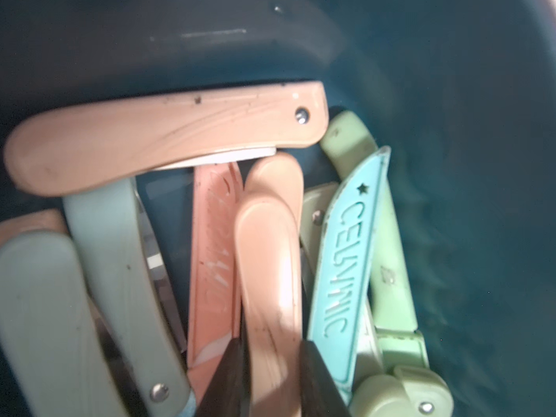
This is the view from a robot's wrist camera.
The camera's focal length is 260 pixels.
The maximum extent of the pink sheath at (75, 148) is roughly 3.8 inches.
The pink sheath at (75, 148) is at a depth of 3.0 inches.
